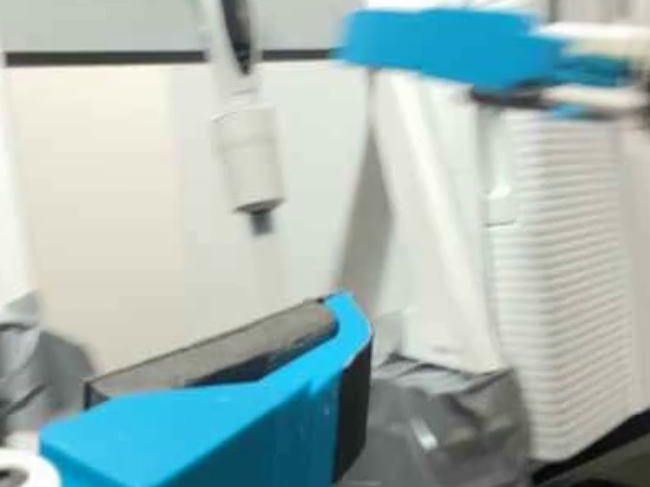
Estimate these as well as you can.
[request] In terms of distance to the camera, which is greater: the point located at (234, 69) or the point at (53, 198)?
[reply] The point at (53, 198).
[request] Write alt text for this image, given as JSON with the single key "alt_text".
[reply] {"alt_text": "Blurry close-up of blue gripper parts with a dark pad, in front of pale panels, a white ridged object and crumpled grey material"}
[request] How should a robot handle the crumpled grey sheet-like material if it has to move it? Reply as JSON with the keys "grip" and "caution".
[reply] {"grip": "pinch a loose fold gently and lift slowly", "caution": "it looks thin and crumpled, so avoid snagging or tearing it"}
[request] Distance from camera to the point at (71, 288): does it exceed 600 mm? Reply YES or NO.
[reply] YES.
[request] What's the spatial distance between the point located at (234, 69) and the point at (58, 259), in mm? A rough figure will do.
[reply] About 802 mm.
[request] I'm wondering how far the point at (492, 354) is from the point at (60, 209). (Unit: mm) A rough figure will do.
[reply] About 867 mm.
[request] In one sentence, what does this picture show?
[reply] A blurry view past blue gripper parts shows a white cylindrical piece with a dark tip, pale panels, a white ridged object and some crumpled grey material.
